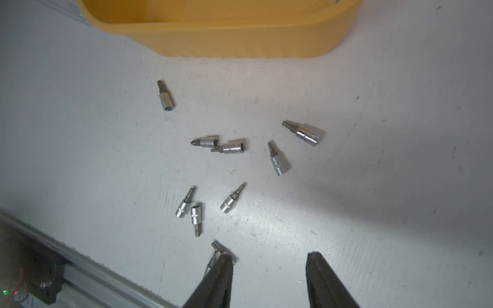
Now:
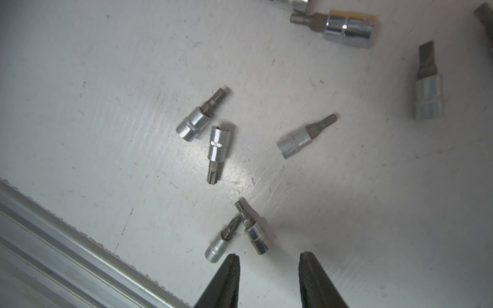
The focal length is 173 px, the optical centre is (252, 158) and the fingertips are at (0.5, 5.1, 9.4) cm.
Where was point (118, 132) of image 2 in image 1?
[151, 222]
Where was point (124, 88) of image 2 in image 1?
[151, 199]
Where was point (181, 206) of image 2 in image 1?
[187, 254]
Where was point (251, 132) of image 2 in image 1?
[210, 203]
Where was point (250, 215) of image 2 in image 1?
[220, 248]
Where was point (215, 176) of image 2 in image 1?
[198, 232]
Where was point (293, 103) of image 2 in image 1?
[225, 184]
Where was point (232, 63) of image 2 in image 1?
[194, 174]
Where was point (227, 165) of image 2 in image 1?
[203, 224]
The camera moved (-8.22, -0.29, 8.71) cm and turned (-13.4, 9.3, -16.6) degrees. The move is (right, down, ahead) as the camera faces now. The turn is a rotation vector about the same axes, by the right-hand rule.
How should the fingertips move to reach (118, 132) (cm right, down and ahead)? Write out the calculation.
Same point in image 1: (151, 222)
Lens distortion: small, but non-square pixels can throw off triangulation
Depth by eye ≈ 10.9 cm
Right of the camera = (x − centre x) × depth / focal length = (118 − 252) × 10.9 / 173 = -8.4 cm
Down from the camera = (y − centre y) × depth / focal length = (132 − 158) × 10.9 / 173 = -1.6 cm
Offset = (right, down, depth) − fingertips = (-8.4, -1.6, 10.9) − (0.5, 5.1, 9.4) = (-8.9, -6.7, 1.5) cm
Would the fingertips close on that exact spot? no
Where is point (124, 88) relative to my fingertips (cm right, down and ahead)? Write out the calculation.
Same point in image 1: (151, 199)
Lens distortion: small, but non-square pixels can throw off triangulation
Depth by eye ≈ 10.3 cm
Right of the camera ≈ -7.7 cm
Down from the camera ≈ -3.9 cm
Offset = (right, down, depth) − fingertips = (-7.7, -3.9, 10.3) − (0.5, 5.1, 9.4) = (-8.2, -9.0, 0.9) cm
Would the fingertips close on that exact spot? no
